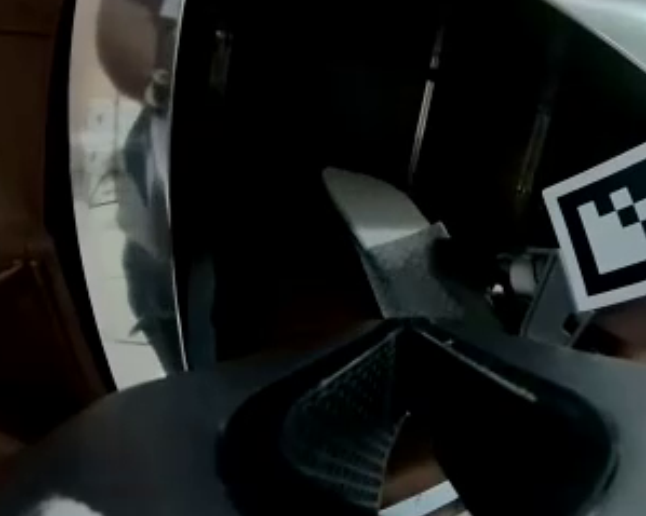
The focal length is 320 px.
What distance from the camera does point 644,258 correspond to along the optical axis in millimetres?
96

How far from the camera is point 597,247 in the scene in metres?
0.113

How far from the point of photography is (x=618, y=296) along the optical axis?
4.22 inches

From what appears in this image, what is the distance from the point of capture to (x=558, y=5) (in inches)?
3.05

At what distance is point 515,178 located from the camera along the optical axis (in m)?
0.688

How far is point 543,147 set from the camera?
0.645 metres

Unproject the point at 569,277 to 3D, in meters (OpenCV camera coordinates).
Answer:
(0.111, 0.015, 0.126)

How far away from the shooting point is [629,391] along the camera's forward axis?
46mm

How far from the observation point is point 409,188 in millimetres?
612

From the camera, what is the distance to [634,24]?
89 mm
